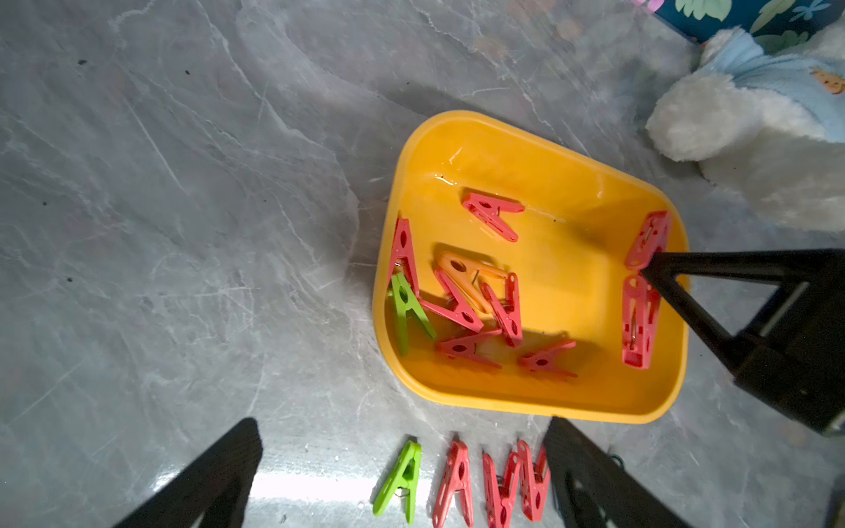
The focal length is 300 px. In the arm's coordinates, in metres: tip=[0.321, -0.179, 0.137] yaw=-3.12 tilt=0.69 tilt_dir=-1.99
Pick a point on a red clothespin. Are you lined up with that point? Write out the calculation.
Red clothespin: pixel (485, 206)
Where the gripper would land if lowered vertically: (352, 365)
Offset right in the picture ≈ 0.108 m
Offset up in the picture ≈ 0.118 m
Picture right, in the arm's axes = (cos(yaw), sin(yaw)) = (cos(-3.12), sin(-3.12)) = (-1.000, -0.022)
Picture up, in the arm's axes = (-sin(yaw), cos(yaw)) = (0.022, -1.000)
Move = offset right * picture right + offset up * picture up = 0.108 * (-1.000, -0.022) + 0.118 * (0.022, -1.000) = (-0.105, -0.120) m
Target = tip + move = (0.321, -0.179) + (-0.105, -0.120) = (0.216, -0.299) m
Distance to move = sqrt((-0.105)^2 + (-0.120)^2) = 0.159 m
Lined up (within 0.02 m)? 0.159 >= 0.02, so no
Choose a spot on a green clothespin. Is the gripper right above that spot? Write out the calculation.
Green clothespin: pixel (403, 477)
Where the gripper would land if lowered vertically: (352, 365)
Offset right in the picture ≈ 0.038 m
Offset up in the picture ≈ -0.076 m
Picture right, in the arm's axes = (cos(yaw), sin(yaw)) = (cos(-3.12), sin(-3.12)) = (-1.000, -0.022)
Picture up, in the arm's axes = (-sin(yaw), cos(yaw)) = (0.022, -1.000)
Move = offset right * picture right + offset up * picture up = 0.038 * (-1.000, -0.022) + (-0.076) * (0.022, -1.000) = (-0.040, 0.075) m
Target = tip + move = (0.321, -0.179) + (-0.040, 0.075) = (0.281, -0.104) m
Distance to move = sqrt((-0.040)^2 + 0.075^2) = 0.085 m
Lined up (within 0.02 m)? 0.085 >= 0.02, so no
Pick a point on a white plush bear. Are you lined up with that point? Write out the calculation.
White plush bear: pixel (746, 118)
Where the gripper would land if lowered vertically: (352, 365)
Offset right in the picture ≈ 0.332 m
Offset up in the picture ≈ 0.194 m
Picture right, in the arm's axes = (cos(yaw), sin(yaw)) = (cos(-3.12), sin(-3.12)) = (-1.000, -0.022)
Picture up, in the arm's axes = (-sin(yaw), cos(yaw)) = (0.022, -1.000)
Move = offset right * picture right + offset up * picture up = 0.332 * (-1.000, -0.022) + 0.194 * (0.022, -1.000) = (-0.328, -0.201) m
Target = tip + move = (0.321, -0.179) + (-0.328, -0.201) = (-0.007, -0.380) m
Distance to move = sqrt((-0.328)^2 + (-0.201)^2) = 0.385 m
Lined up (within 0.02 m)? 0.385 >= 0.02, so no
